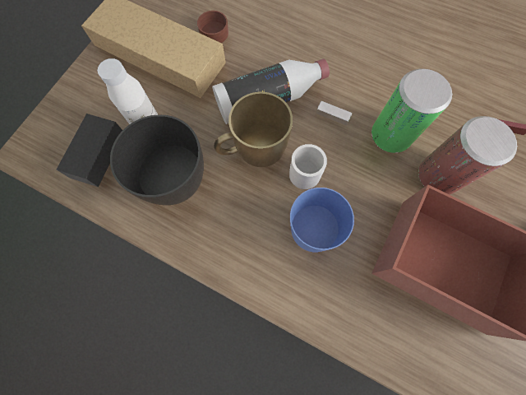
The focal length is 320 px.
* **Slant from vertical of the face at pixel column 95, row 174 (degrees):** 0
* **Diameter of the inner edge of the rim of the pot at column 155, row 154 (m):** 0.115
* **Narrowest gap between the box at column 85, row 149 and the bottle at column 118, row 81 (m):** 0.018
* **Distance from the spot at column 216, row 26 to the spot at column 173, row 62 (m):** 0.134
